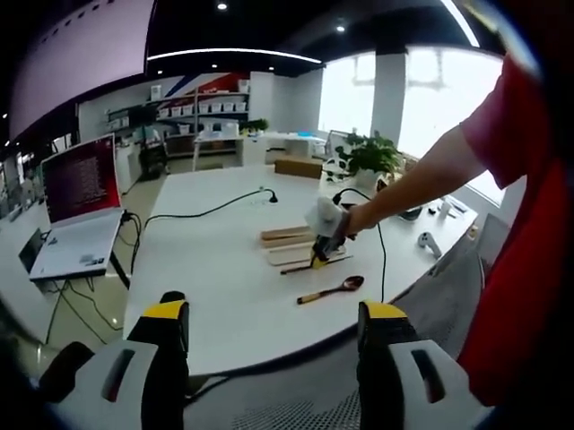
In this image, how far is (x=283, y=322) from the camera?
0.345 m

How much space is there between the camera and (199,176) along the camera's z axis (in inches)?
42.94

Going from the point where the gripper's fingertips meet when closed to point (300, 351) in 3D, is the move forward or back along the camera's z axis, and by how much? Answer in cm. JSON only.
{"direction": "forward", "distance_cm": 16.8}

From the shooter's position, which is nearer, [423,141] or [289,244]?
[289,244]

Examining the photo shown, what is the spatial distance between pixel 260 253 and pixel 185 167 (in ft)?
14.116

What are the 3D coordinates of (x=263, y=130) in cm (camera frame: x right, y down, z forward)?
(-36.0, -169.9, 343.1)

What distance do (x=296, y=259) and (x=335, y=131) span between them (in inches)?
148.21

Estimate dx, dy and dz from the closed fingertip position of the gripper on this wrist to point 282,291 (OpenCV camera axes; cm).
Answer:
(0.4, 12.3, 29.4)

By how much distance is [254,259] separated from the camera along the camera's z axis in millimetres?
507

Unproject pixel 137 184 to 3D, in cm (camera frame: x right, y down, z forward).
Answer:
(-311.7, -71.6, 319.8)

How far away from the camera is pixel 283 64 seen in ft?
15.107

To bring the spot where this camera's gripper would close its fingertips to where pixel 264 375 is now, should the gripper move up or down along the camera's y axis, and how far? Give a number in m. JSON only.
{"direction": "down", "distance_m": 0.232}

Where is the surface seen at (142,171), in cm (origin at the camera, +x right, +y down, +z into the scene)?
(-332.6, -108.8, 353.6)

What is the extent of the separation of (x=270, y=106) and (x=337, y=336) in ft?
20.588

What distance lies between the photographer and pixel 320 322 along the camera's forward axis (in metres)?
0.347

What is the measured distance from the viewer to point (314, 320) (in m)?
0.352

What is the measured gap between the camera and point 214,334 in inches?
11.94

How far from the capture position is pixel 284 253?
0.536 m

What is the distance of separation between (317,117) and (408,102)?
9.205ft

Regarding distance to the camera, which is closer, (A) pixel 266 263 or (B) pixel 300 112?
(A) pixel 266 263

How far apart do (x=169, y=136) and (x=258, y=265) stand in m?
5.931

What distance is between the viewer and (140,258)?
17.50 inches

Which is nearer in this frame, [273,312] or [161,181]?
[273,312]

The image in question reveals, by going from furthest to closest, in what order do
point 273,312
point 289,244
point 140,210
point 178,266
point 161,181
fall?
1. point 161,181
2. point 140,210
3. point 289,244
4. point 178,266
5. point 273,312

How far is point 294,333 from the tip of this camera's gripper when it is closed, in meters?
0.270

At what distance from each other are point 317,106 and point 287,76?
1.951 meters

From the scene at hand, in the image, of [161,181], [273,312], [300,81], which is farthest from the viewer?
[300,81]
